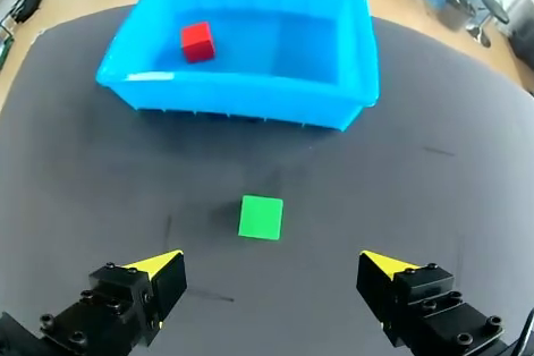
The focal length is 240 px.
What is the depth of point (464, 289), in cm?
18.6
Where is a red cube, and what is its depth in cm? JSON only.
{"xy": [197, 40], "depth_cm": 20.0}
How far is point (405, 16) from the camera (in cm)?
117.2
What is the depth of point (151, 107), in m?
0.206
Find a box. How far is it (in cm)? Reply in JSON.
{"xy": [235, 95], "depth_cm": 17.5}
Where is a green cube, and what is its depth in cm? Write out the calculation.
Location: (260, 215)
Endpoints: (239, 215), (281, 220)
Span in the image = √((281 − 239)² + (220 − 215)²) = 42 px
True span ≈ 3.0 cm
Depth = focal length × true span ÷ span in the image = 240 × 3.0 ÷ 42 = 17.1 cm
